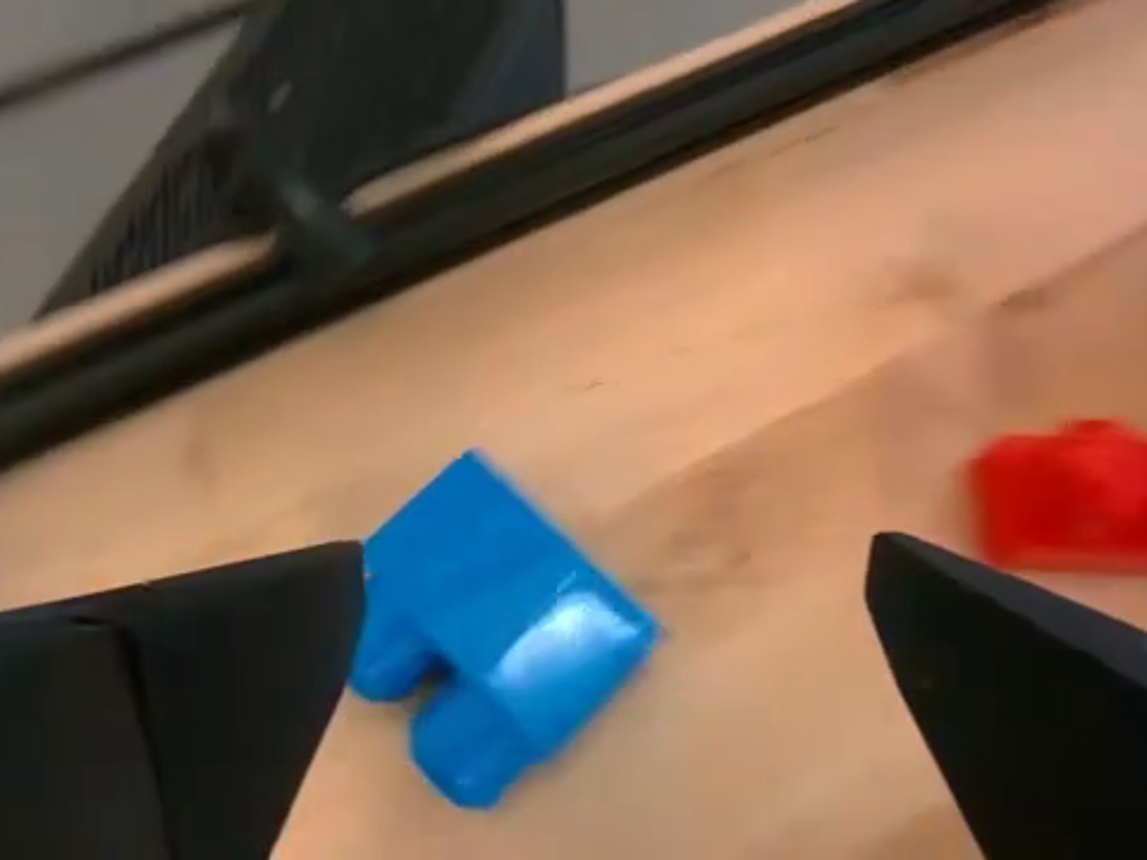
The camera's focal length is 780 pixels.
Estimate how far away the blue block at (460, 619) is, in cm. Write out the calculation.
Real size ≈ 6.4 cm
Endpoints: (374, 533), (575, 734)
Size in pixels = √((575 − 374)² + (734 − 533)²) = 284 px
Depth = focal length × real size / size in pixels = 780 × 6.4 / 284 = 17.6 cm
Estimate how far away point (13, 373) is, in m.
0.212
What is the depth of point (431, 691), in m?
0.192
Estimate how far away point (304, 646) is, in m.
0.087
